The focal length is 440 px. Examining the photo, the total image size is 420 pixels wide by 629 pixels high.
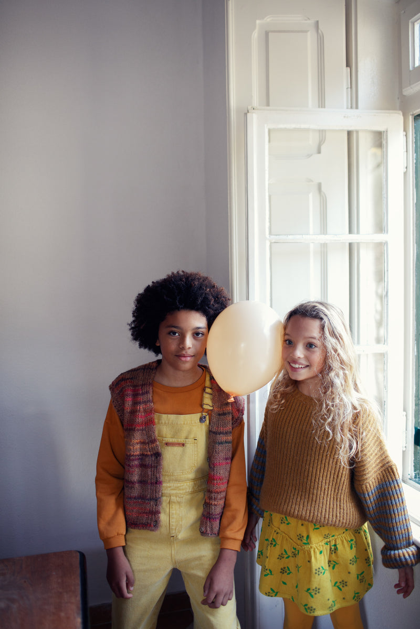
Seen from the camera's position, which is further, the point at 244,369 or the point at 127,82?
the point at 127,82

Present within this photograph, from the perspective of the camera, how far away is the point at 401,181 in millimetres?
1494

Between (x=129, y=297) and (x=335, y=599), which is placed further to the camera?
(x=129, y=297)

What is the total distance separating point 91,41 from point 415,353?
5.55 feet

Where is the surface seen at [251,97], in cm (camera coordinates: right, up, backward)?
(14, 72, -148)

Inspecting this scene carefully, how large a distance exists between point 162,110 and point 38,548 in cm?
183

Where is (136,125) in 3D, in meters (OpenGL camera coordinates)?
(-0.29, 0.76, -1.78)

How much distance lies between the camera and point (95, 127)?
1745 mm

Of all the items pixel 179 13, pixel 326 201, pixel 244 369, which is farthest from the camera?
pixel 179 13

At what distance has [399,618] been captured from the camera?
1338 millimetres

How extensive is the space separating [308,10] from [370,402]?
1.30 metres

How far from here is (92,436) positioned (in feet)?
5.90

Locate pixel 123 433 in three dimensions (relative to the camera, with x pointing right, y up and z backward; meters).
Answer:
(-0.26, -0.35, -1.31)

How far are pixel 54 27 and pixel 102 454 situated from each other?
5.23 feet

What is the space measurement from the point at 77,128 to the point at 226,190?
0.64 meters

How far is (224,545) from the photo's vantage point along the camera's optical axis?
1249mm

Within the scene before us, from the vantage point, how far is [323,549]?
47.4 inches

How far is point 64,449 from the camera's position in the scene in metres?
1.78

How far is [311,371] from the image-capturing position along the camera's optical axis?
3.90 ft

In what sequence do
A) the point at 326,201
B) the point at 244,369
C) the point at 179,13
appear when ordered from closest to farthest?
the point at 244,369, the point at 326,201, the point at 179,13

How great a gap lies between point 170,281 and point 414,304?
855 mm

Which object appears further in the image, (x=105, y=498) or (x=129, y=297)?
(x=129, y=297)

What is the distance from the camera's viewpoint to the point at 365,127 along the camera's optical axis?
1.46m
